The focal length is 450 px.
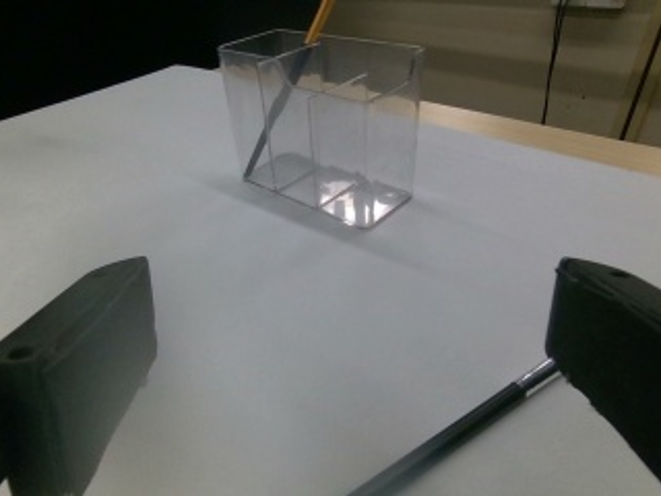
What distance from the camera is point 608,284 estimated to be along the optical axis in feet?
0.254

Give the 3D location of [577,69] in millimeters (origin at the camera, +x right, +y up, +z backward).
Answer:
(698, 507, -1294)

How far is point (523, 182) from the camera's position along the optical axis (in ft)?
1.076

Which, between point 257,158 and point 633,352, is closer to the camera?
point 633,352

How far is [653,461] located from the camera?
72 millimetres

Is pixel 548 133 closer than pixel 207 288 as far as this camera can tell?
No

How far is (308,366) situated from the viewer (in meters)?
0.206

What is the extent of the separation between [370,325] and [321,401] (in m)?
0.050

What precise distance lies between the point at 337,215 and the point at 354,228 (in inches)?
0.58

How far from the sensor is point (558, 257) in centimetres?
26.1

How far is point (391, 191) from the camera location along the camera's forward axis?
0.295 meters

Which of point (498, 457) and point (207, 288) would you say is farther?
point (207, 288)

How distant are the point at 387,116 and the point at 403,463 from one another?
0.179 meters

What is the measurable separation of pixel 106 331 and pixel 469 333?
7.33 inches

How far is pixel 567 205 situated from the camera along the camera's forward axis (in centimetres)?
30.3

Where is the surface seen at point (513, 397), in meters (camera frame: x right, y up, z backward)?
(0.074, -0.061, -0.185)

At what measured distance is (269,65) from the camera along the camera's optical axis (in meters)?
0.269
